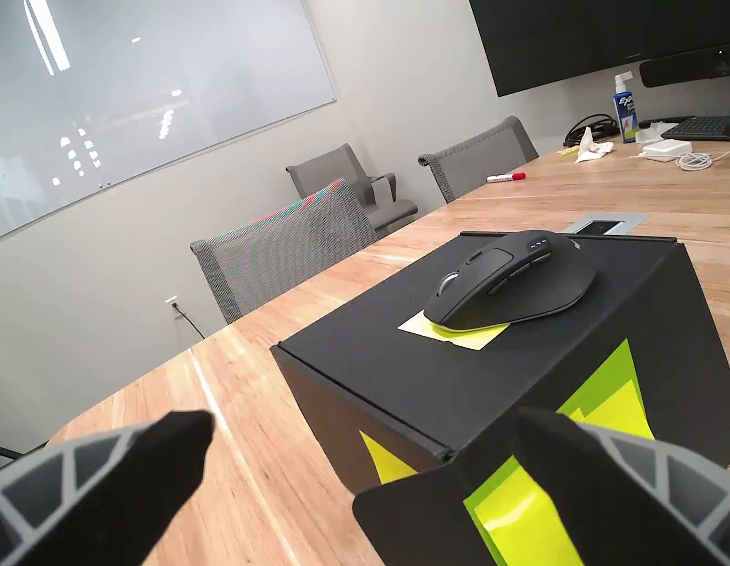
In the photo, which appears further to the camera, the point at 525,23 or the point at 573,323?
the point at 525,23

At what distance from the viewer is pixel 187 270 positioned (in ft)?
8.388

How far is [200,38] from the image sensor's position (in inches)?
95.55

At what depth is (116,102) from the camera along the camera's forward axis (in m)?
2.282

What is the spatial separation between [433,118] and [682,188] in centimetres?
158.2

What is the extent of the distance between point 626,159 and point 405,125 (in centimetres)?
151.3

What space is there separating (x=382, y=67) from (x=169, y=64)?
3.841ft

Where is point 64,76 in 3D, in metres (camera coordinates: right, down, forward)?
(-1.562, -1.083, 2.150)

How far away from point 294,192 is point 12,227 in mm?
1556

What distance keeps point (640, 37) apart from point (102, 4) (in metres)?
2.536

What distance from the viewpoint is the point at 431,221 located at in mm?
1149

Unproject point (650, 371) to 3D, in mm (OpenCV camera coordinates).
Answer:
(162, 49, 241)

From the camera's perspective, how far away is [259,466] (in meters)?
0.476

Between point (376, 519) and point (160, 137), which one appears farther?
point (160, 137)

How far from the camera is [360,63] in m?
2.459

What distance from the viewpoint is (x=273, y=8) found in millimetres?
2588

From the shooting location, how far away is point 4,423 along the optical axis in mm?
2192

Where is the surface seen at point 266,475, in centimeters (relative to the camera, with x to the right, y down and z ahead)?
(-10.3, 20.1, 45.7)

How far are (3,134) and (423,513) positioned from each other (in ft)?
9.094

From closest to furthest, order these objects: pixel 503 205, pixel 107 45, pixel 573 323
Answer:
pixel 573 323
pixel 503 205
pixel 107 45

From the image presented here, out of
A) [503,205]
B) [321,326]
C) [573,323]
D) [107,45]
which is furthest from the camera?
[107,45]

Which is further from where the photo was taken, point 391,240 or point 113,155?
point 113,155

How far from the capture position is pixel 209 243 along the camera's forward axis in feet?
3.575
